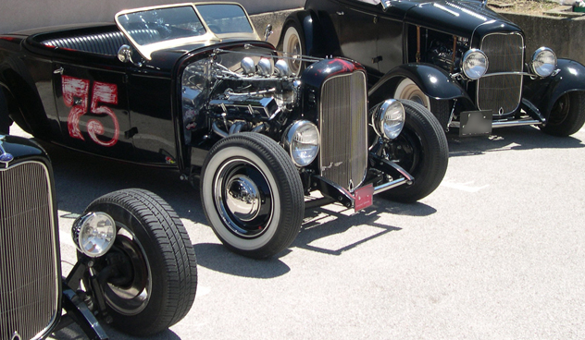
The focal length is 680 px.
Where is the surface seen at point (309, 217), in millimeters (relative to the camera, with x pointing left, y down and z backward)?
(-123, 343, -4924)

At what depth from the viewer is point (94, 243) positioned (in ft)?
9.88

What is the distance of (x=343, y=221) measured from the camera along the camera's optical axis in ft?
16.0

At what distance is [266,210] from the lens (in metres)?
4.14

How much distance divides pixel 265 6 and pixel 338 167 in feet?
23.3

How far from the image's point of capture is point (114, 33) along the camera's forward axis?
631 centimetres

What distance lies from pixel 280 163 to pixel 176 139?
4.01 feet

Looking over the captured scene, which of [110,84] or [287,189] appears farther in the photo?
[110,84]

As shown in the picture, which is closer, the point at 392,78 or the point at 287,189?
the point at 287,189

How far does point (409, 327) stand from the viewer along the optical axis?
3.45 m

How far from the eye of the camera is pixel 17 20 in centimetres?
820

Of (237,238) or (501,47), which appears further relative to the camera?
(501,47)

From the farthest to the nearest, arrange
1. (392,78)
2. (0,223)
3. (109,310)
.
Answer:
1. (392,78)
2. (109,310)
3. (0,223)

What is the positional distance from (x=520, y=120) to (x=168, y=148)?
11.7 ft

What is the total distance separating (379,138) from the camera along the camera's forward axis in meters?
4.98

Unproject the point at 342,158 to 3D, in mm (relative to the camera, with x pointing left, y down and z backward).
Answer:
(-340, -78, -4614)

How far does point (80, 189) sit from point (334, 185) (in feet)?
7.55

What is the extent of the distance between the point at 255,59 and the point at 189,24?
61cm

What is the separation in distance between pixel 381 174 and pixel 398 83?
1920mm

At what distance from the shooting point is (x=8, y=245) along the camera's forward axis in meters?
2.66

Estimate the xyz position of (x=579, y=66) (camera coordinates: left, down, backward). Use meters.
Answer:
(-2.90, -1.05, -6.92)

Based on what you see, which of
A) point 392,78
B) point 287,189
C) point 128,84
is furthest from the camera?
point 392,78

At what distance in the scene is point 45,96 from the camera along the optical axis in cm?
557
